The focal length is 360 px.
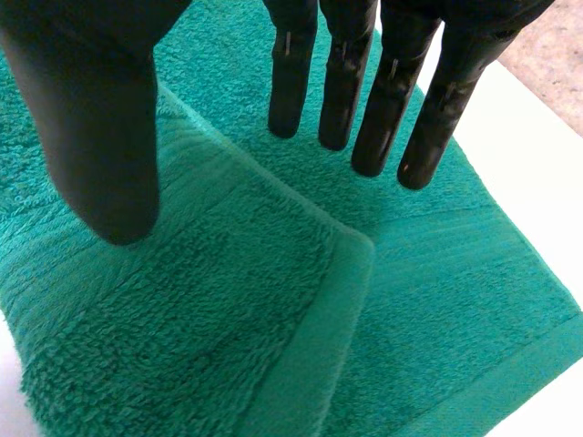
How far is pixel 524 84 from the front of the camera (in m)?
0.50

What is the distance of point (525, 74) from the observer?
1.624 feet

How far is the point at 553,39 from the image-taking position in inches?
18.23

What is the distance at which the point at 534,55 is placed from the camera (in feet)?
1.58
